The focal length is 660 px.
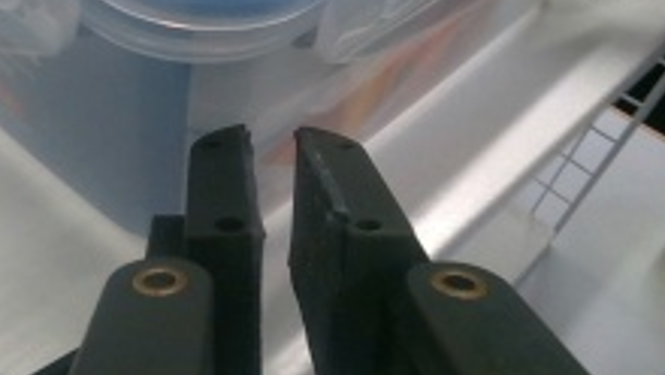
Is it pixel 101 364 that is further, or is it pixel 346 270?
pixel 346 270

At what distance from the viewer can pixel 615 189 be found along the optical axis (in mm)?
495

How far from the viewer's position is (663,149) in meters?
0.541

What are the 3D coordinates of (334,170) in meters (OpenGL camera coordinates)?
(0.000, 0.002, -0.101)

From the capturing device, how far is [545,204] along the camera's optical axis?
1.539 ft

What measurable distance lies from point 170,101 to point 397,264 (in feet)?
0.188

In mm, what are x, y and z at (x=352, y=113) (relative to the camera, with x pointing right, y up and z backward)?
(4, 19, -169)

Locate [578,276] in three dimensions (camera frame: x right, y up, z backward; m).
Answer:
(0.149, -0.055, -0.431)

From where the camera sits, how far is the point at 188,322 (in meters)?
0.068

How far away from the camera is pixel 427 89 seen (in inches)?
7.81

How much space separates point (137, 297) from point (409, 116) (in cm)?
13.1

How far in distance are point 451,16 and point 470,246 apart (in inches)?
9.39

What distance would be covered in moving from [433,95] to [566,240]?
0.285 m

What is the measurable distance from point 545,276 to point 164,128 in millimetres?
343

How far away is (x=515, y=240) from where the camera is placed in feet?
1.377

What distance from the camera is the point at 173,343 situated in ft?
0.210

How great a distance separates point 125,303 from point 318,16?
0.194ft

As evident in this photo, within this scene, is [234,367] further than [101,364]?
Yes

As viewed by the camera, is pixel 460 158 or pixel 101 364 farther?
pixel 460 158

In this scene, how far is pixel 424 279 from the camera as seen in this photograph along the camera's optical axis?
0.259ft

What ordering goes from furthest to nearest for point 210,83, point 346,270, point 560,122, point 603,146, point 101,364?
1. point 603,146
2. point 560,122
3. point 210,83
4. point 346,270
5. point 101,364

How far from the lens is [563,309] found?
0.411 meters

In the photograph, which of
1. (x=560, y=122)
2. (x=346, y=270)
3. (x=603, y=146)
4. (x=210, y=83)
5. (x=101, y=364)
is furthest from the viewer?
(x=603, y=146)
